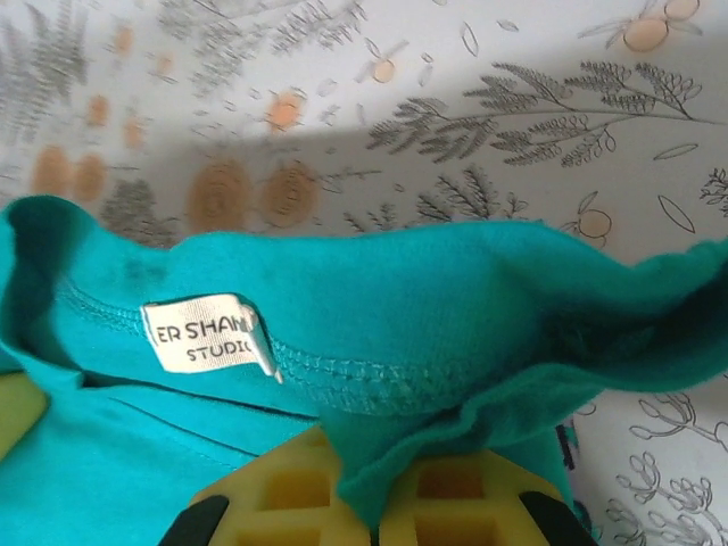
line length pixel x=436, y=462 to pixel x=594, y=54 (cm)	13.7
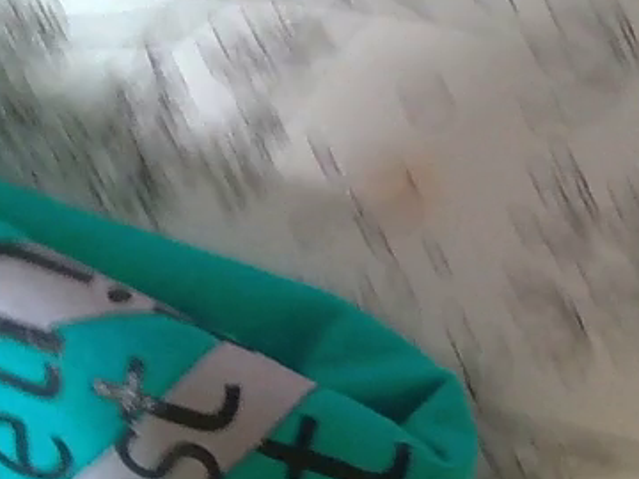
line length pixel x=606, y=194 to pixel x=238, y=107 (cm)	5.3
